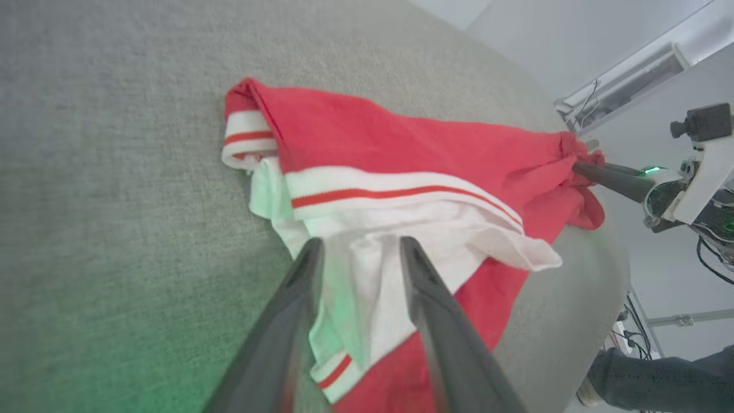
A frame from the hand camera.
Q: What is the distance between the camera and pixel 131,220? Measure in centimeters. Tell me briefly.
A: Somewhere near 10.4 centimetres.
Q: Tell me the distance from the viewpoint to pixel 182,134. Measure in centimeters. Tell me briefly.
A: Estimated at 12.7 centimetres.
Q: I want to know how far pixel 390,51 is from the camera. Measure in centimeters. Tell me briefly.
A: Looks like 24.8 centimetres.
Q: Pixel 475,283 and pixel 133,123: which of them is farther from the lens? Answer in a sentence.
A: That would be pixel 475,283.
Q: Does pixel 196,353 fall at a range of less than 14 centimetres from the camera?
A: yes
